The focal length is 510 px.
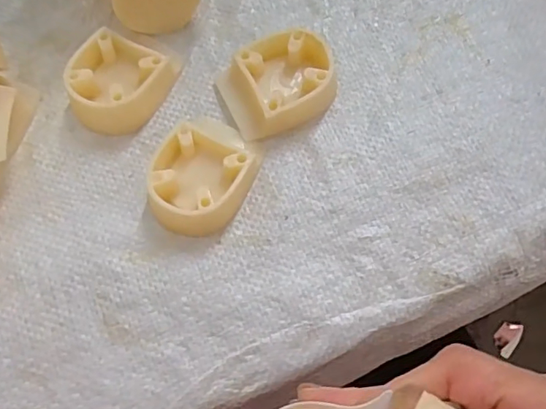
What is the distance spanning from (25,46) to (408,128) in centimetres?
22.6

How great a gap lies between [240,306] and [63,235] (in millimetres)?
99

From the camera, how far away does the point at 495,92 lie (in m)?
0.284

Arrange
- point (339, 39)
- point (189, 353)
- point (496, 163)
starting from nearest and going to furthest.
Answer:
point (189, 353) → point (496, 163) → point (339, 39)

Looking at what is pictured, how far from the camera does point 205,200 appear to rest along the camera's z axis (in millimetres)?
248

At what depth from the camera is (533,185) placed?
0.265 metres

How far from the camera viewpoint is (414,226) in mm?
263

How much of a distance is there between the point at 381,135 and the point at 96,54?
0.163 meters

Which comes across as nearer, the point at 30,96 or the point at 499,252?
the point at 499,252

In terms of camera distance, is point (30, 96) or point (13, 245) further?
point (30, 96)

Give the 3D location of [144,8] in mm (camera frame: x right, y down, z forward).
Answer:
(-72, -110, 287)

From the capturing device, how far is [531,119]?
0.278 metres

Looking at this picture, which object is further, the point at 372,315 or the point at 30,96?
the point at 30,96

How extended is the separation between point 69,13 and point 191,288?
0.184m

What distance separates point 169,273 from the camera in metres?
0.256

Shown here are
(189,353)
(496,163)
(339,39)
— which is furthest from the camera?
(339,39)

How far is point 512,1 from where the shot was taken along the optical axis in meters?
0.304

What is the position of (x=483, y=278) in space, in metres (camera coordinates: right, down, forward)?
(0.108, 0.038, 0.257)

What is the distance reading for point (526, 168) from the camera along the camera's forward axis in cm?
26.8

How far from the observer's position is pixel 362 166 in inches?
10.73

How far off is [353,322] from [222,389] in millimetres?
70

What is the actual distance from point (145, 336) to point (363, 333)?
10.5 cm

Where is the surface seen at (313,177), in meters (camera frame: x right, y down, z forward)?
(0.022, -0.015, 0.272)
